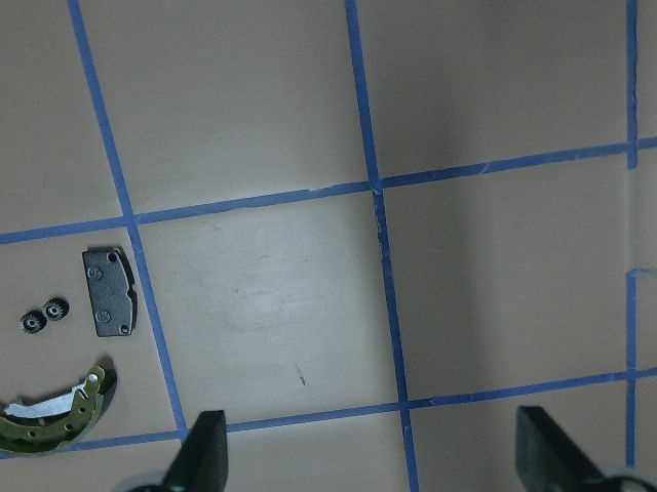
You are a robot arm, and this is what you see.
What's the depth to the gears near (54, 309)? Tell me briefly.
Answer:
The gears near (54, 309) appears at a camera distance of 47.3 centimeters.
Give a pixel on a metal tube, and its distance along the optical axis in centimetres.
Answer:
No metal tube in view, so I can't say.
